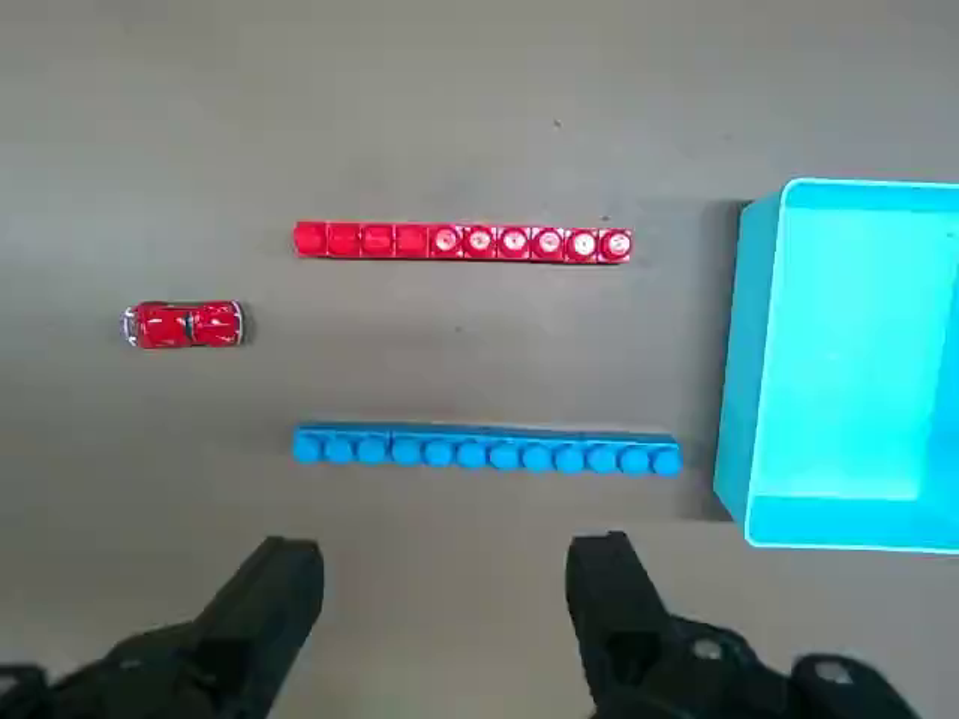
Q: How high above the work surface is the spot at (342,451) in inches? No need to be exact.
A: Approximately 2 in.
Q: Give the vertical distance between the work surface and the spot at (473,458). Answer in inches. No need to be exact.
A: Approximately 2 in.
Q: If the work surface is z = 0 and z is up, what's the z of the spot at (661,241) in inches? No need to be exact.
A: Approximately 0 in.
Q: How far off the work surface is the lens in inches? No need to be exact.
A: Approximately 23 in.
